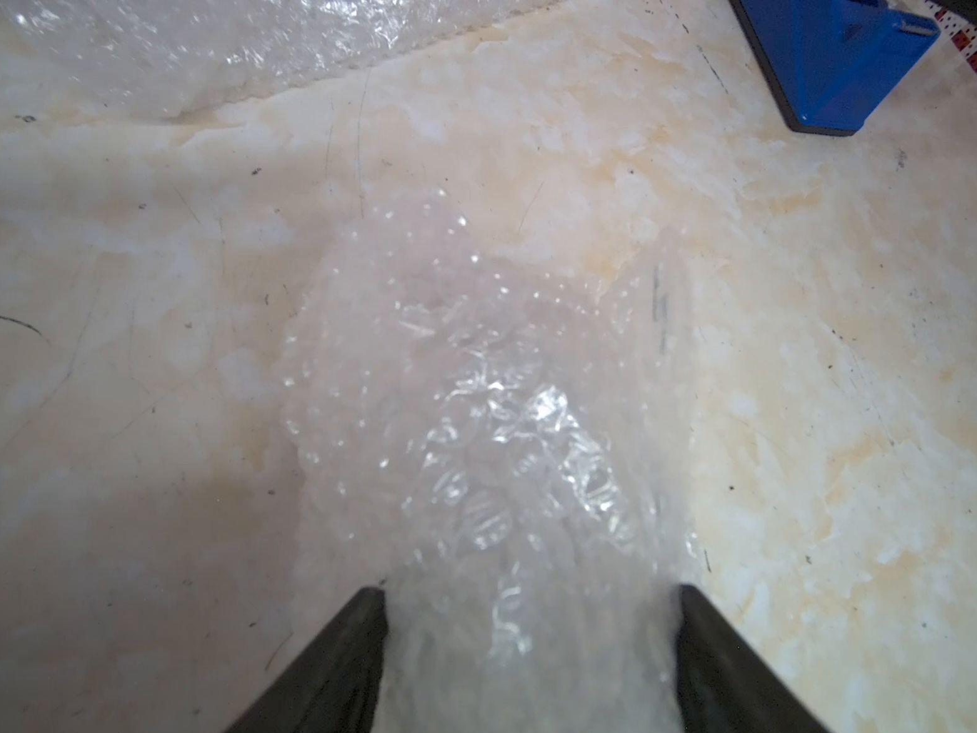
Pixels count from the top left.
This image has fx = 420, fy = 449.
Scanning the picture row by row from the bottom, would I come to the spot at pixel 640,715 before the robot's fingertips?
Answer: Yes.
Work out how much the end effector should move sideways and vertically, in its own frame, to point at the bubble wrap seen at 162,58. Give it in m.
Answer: The sideways and vertical offset from the gripper's axis to the bubble wrap seen at 162,58 is 0.114 m to the left and 0.111 m up.
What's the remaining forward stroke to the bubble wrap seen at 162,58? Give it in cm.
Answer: Looks like 9.8 cm.
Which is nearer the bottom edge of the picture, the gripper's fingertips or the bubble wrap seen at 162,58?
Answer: The gripper's fingertips are closer to the bottom edge than the bubble wrap seen at 162,58.
